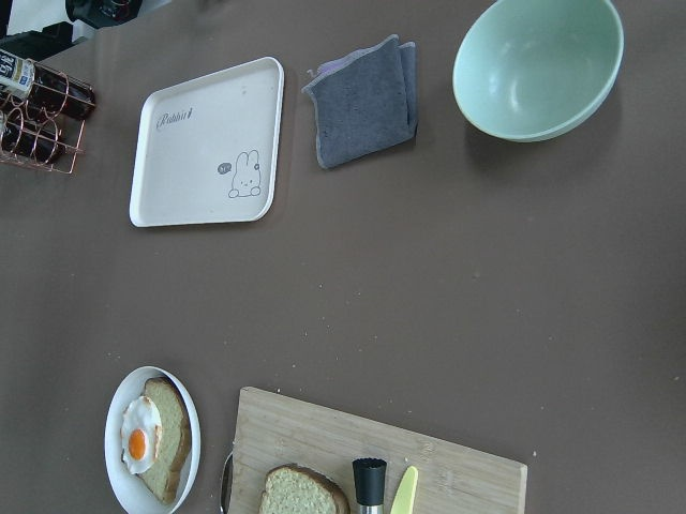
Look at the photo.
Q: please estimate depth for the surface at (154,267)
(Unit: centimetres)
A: 75.3
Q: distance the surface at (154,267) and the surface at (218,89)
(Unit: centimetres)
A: 28.1
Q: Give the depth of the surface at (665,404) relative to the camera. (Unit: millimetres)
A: 365
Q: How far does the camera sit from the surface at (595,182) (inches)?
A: 16.3
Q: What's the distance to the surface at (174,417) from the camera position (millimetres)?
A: 645
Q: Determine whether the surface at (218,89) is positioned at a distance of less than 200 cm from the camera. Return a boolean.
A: True
